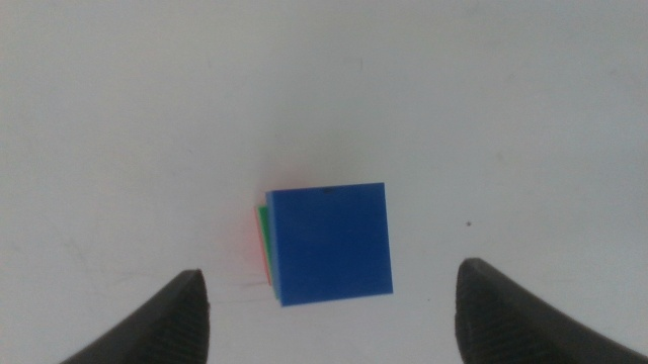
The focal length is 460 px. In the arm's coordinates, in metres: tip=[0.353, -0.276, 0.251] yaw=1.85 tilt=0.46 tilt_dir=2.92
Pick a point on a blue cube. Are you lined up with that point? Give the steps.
Blue cube: pixel (329, 241)
Where the gripper would land: (291, 262)
Gap right in the image ≈ 0.016 m
Gap up in the image ≈ 0.009 m
Image right, in the arm's axes = (cos(yaw), sin(yaw)) = (cos(1.85), sin(1.85)) = (-0.276, 0.961)
Image up, in the arm's axes = (-sin(yaw), cos(yaw)) = (-0.961, -0.276)
Move = gap right × image right + gap up × image up = 0.016 × (-0.276, 0.961) + 0.009 × (-0.961, -0.276) = (-0.013, 0.013) m
Goal = tip + move = (0.353, -0.276) + (-0.013, 0.013) = (0.340, -0.263) m
Distance to move = √((-0.013)² + 0.013²) = 0.018 m
Lined up (within 0.02 m)? 0.018 < 0.02, so yes
